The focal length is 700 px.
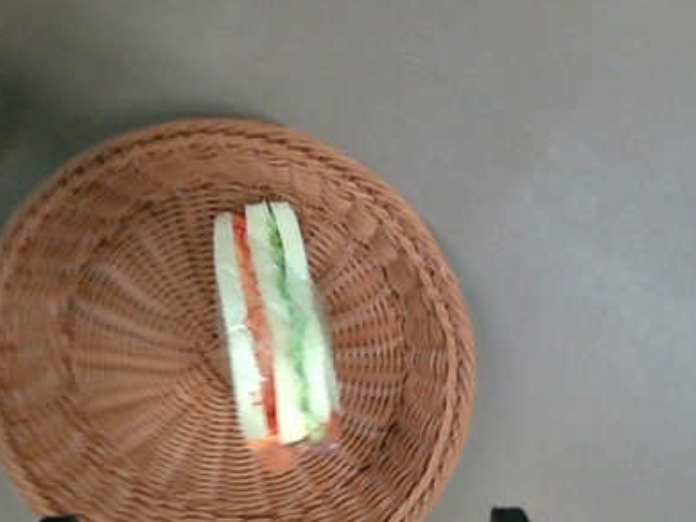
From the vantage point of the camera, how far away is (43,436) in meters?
0.437

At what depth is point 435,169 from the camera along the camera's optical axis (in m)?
0.434

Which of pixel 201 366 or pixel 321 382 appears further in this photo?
pixel 201 366

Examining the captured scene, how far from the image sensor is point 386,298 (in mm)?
432

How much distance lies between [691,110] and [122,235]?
35.7 cm

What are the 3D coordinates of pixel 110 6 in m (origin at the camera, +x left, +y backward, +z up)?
(0.142, -0.431, 0.153)

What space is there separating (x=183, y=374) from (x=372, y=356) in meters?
0.120

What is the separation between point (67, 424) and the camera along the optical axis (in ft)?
1.472

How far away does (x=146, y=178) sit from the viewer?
40.8 cm

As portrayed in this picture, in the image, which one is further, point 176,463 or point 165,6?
point 176,463

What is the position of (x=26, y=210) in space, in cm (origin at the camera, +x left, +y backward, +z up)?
(17.6, -39.1, 2.7)

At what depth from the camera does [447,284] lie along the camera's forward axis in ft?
1.262

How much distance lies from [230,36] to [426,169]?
0.469 feet

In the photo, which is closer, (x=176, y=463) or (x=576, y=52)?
(x=576, y=52)

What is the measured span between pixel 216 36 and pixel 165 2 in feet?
0.117

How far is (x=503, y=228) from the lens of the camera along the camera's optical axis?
1.433ft

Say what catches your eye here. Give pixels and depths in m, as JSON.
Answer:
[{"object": "basket", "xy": [88, 390], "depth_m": 0.452}]

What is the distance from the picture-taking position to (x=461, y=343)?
15.33 inches
